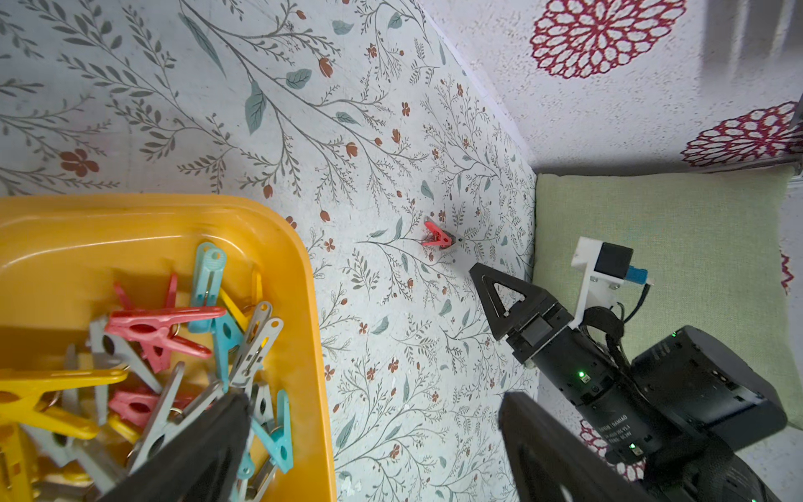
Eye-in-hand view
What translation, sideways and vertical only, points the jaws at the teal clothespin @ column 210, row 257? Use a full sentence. For a straight-on approach to the teal clothespin @ column 210, row 257, shift the end effector 0.108 m left and 0.003 m up.
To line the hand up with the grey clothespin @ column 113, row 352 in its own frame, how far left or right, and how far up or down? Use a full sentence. To line the gripper up with the grey clothespin @ column 113, row 352 in its own frame, it should move 0.153 m left and 0.034 m down.
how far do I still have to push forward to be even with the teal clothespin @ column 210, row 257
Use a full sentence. The along-axis distance from the fingertips to the teal clothespin @ column 210, row 257 works out to 0.095 m.
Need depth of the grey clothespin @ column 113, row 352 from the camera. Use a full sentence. Measured from the camera, the grey clothespin @ column 113, row 352 is 0.160 m away.
